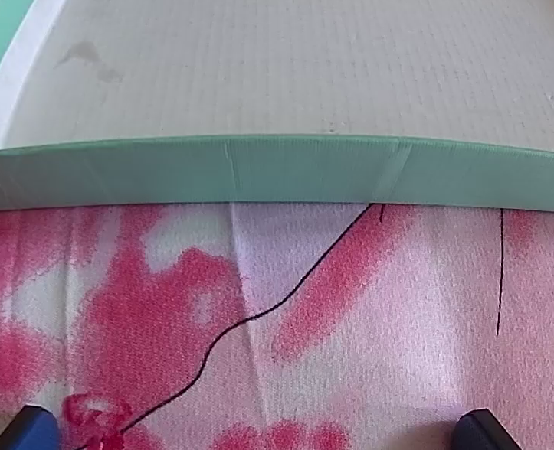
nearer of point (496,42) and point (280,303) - point (280,303)
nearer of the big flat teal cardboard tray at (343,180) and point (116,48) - the big flat teal cardboard tray at (343,180)
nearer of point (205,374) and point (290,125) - point (205,374)
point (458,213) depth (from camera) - 0.131m
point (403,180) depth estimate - 0.119m
